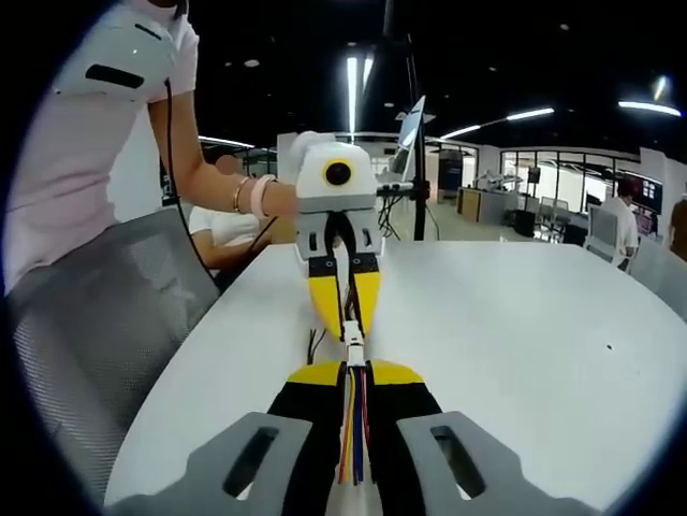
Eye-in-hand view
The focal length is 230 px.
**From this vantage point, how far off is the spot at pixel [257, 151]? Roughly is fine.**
I'd say 4.92 m.

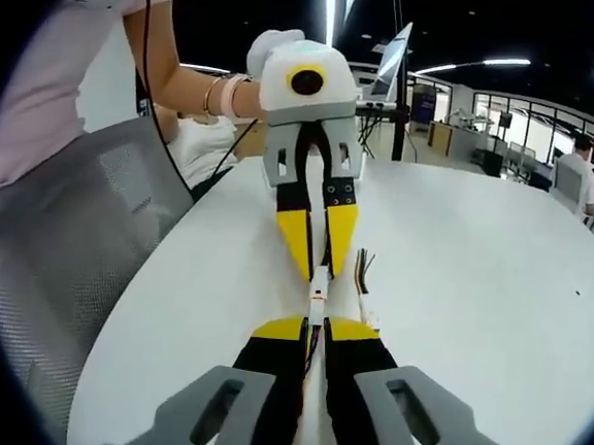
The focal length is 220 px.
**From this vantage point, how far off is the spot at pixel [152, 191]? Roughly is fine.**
I'd say 0.25 m.

